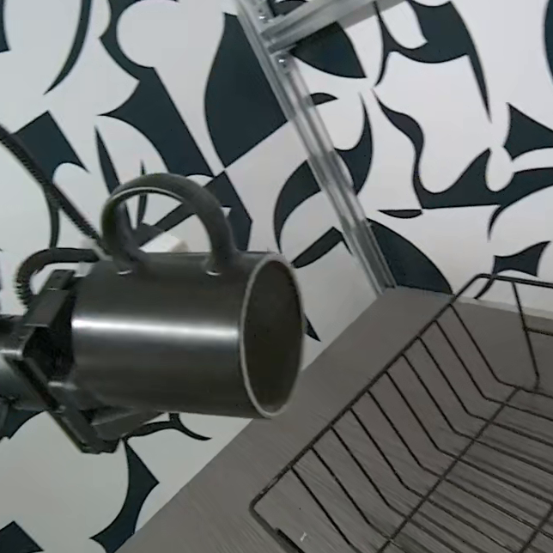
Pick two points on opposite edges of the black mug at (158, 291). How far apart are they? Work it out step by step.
Physical size ≈ 11.4 cm
Edge pixels: (79, 286), (301, 302)
Size in pixels = √((301 − 79)² + (302 − 286)²) = 223 px
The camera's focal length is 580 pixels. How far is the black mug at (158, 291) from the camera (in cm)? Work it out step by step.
Depth = focal length × physical size ÷ size in pixels = 580 × 11.4 ÷ 223 = 29.7 cm
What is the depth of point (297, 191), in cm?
86.7
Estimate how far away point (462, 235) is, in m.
0.769
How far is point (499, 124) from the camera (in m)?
0.622
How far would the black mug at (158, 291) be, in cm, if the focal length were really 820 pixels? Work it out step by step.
Depth = focal length × physical size ÷ size in pixels = 820 × 11.4 ÷ 223 = 41.9 cm
